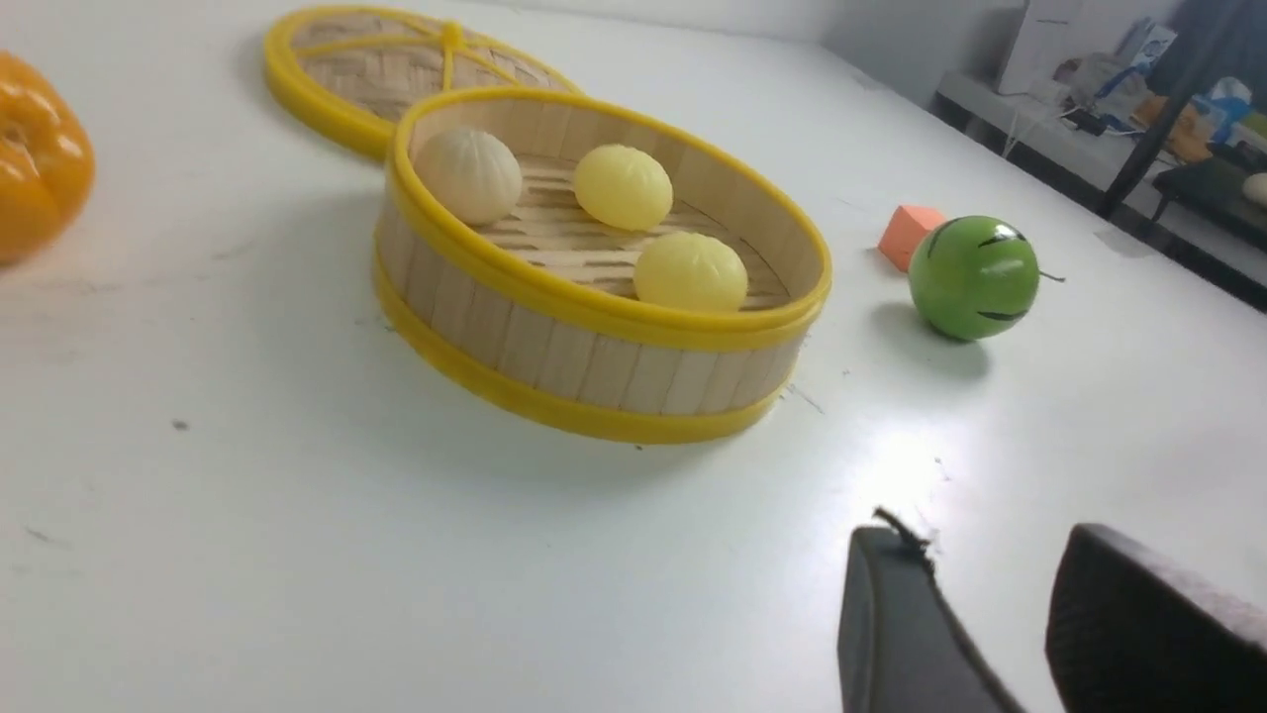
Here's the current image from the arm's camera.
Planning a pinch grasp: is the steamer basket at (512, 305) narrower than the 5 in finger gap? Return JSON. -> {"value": false}
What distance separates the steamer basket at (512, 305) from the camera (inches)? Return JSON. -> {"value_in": 14.3}
